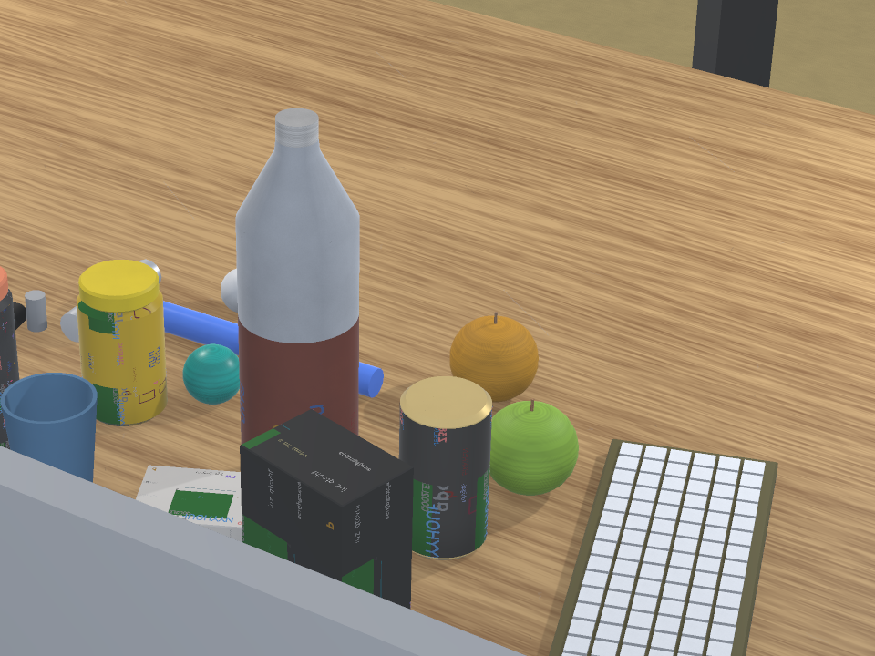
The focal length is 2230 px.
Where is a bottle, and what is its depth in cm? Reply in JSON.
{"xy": [297, 286], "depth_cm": 155.6}
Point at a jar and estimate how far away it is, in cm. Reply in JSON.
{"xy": [123, 341], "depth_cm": 171.7}
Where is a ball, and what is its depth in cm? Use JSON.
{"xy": [211, 374], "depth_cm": 176.4}
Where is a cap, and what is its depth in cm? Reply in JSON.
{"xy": [36, 311], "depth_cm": 187.5}
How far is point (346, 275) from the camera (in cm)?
157.3
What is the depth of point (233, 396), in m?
1.805
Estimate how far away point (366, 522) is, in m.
1.416
